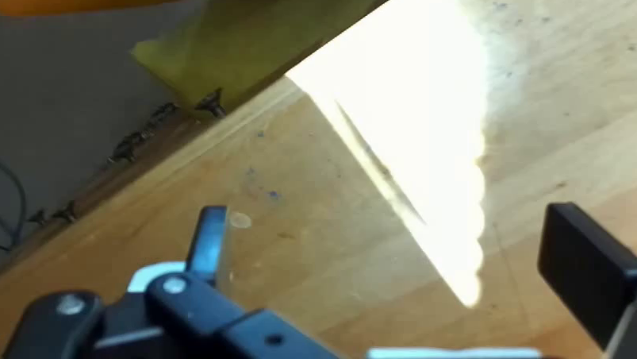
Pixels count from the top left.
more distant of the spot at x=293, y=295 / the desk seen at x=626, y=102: The spot at x=293, y=295
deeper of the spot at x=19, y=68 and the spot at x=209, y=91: The spot at x=19, y=68
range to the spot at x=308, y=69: 0.392 m
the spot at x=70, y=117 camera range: 1.371 m
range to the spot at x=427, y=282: 0.452 m
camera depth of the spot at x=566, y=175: 0.404 m
